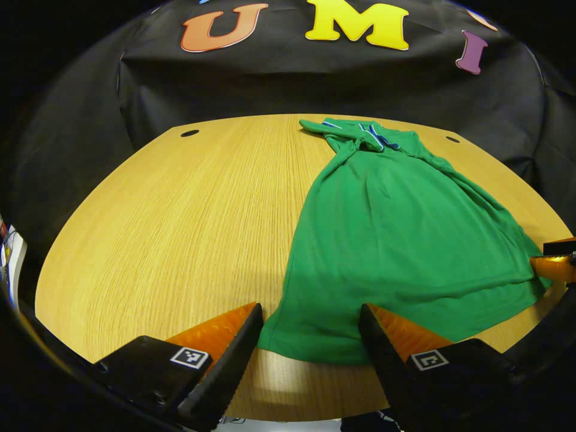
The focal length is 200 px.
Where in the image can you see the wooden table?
[172,210]

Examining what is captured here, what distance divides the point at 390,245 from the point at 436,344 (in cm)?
11.5

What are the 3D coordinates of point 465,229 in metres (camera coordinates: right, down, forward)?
(0.207, 0.018, 0.153)

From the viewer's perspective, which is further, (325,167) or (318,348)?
(325,167)

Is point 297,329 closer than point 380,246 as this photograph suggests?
Yes

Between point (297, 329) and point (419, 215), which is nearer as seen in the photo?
point (297, 329)

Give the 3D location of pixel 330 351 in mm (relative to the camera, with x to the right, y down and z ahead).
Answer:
(24, 104, 97)

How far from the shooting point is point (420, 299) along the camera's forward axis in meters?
0.113

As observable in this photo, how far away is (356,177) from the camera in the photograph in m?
0.234

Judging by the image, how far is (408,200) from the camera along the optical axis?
0.636 feet

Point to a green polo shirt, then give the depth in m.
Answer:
(400, 240), 0.158 m

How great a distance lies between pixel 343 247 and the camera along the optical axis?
16.0 cm

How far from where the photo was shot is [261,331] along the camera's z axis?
0.362 ft

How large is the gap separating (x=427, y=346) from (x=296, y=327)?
0.087 meters

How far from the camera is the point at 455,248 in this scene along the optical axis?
5.55 inches

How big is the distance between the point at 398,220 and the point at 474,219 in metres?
0.120

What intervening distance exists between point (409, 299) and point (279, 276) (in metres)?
0.108

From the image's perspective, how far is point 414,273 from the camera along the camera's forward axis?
5.16 inches

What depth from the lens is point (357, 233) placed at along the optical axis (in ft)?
0.559
